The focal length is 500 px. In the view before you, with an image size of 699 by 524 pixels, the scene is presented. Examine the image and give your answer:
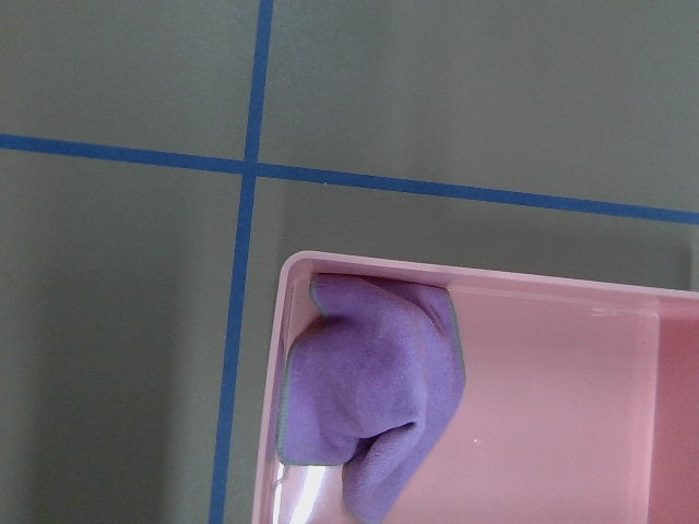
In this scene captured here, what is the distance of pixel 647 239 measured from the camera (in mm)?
419

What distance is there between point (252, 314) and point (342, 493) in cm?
14.7

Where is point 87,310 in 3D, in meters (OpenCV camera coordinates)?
(-0.185, 0.035, 0.355)

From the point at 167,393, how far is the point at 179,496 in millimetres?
73

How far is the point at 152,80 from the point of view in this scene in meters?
0.367

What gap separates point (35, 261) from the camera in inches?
13.84

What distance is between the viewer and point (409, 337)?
0.328 metres

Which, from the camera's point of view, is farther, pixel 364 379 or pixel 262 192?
pixel 262 192

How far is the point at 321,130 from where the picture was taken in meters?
0.384

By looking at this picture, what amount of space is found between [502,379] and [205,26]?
0.350 m

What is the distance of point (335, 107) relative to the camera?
15.20 inches

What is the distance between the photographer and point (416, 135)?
394 mm

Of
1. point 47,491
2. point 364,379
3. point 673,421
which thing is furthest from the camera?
point 673,421

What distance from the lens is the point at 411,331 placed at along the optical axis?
0.330 metres

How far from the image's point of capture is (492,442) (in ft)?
1.280

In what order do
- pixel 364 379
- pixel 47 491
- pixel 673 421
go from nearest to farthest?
pixel 364 379 → pixel 47 491 → pixel 673 421

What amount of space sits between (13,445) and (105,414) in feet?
0.206

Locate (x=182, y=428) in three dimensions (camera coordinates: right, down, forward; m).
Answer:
(-0.120, 0.120, 0.361)

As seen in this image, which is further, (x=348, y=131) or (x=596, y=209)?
(x=596, y=209)

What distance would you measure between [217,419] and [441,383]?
16.2 centimetres

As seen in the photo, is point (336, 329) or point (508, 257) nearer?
point (336, 329)

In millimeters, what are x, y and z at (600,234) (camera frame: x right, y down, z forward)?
(204, -21, 413)

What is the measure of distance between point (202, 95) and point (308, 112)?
0.078 meters
